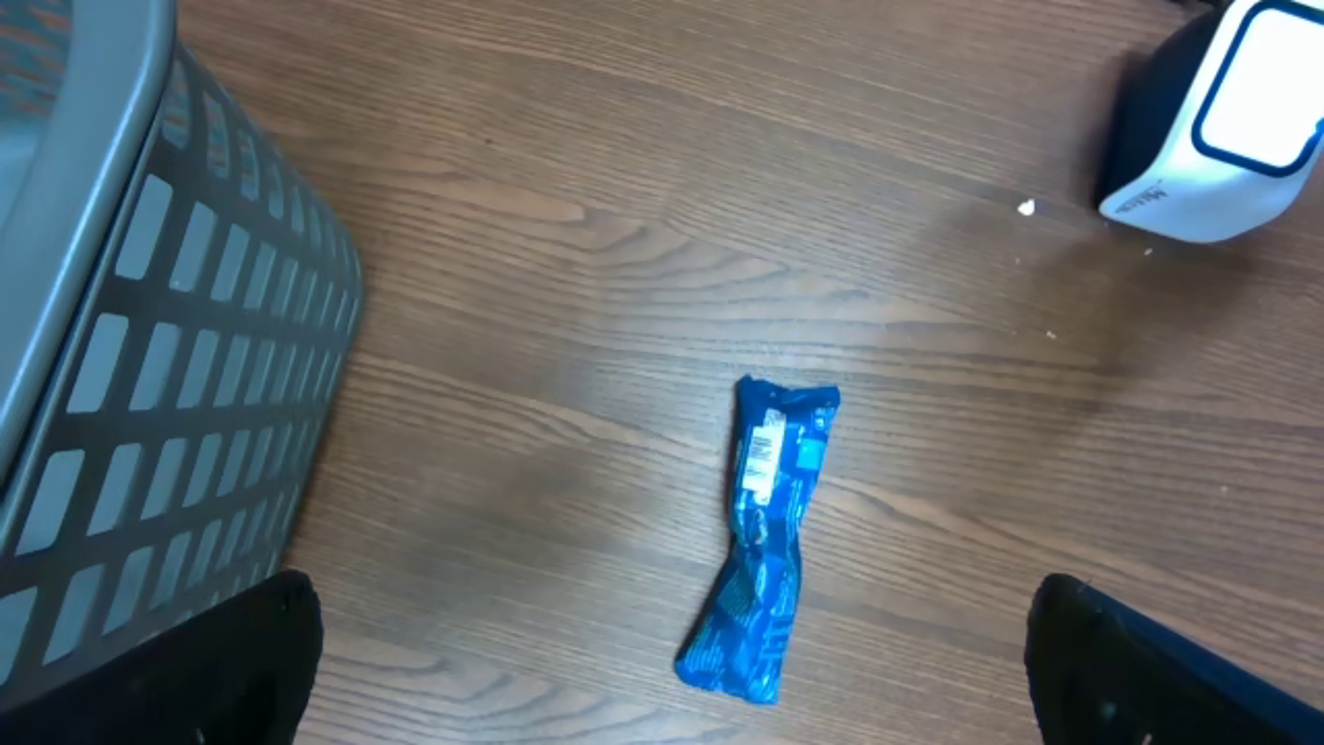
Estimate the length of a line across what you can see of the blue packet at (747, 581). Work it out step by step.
Physical size ~ 18.0 cm
Edges: (724, 692), (787, 390)
Size in pixels = sqrt((787 - 724)**2 + (692 - 390)**2) = 309 px
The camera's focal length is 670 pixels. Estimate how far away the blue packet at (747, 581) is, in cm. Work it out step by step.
Depth = focal length * physical size / size in pixels = 670 * 18.0 / 309 = 39.0 cm
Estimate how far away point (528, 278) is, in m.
0.412
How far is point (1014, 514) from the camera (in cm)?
42.9
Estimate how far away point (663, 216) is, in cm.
42.0
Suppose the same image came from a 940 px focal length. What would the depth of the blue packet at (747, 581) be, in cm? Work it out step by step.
Depth = focal length * physical size / size in pixels = 940 * 18.0 / 309 = 54.8 cm
